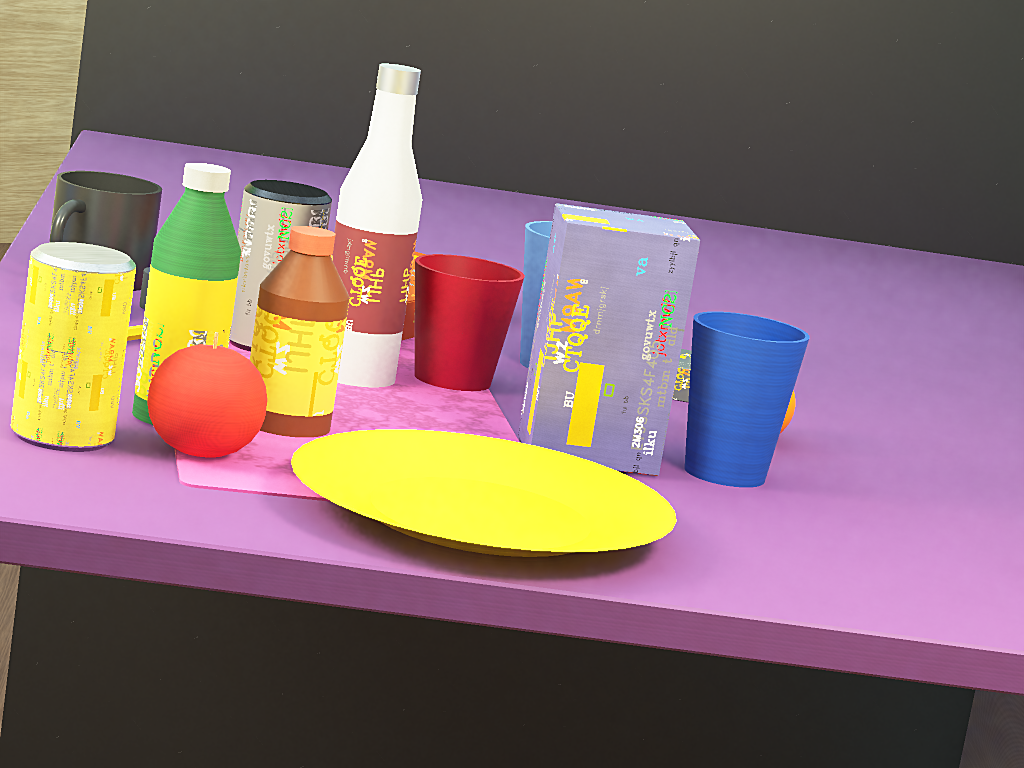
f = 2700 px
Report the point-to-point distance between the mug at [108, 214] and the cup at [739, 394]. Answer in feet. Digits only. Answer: 1.9
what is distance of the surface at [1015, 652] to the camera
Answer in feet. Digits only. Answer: 5.3
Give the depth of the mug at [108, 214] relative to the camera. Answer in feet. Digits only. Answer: 7.0
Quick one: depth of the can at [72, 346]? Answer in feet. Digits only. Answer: 5.5
